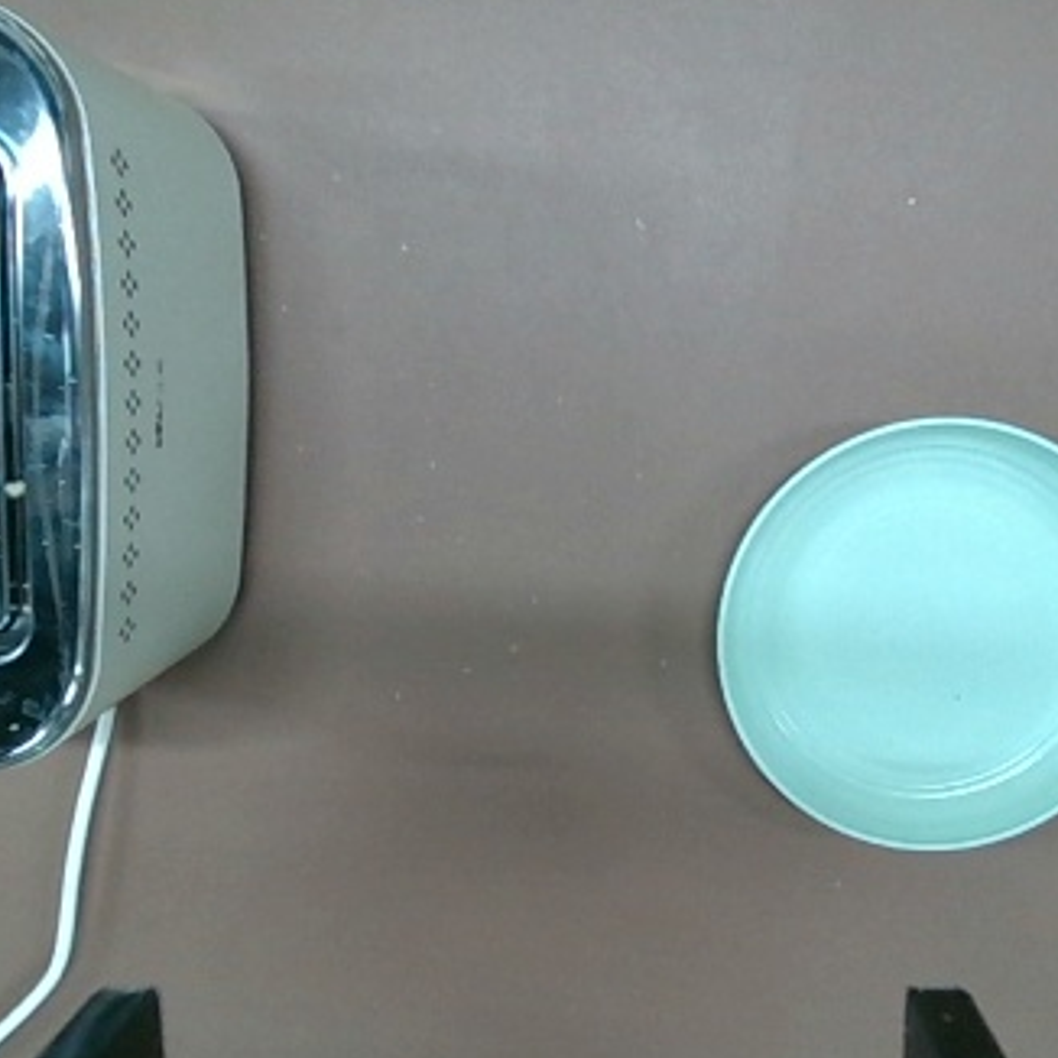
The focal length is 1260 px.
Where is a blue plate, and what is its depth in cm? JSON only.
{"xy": [942, 598], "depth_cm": 57.6}
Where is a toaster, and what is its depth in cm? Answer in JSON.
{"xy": [11, 225], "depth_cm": 38.3}
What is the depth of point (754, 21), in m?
0.545
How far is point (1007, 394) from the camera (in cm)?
56.8
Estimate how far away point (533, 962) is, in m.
0.611
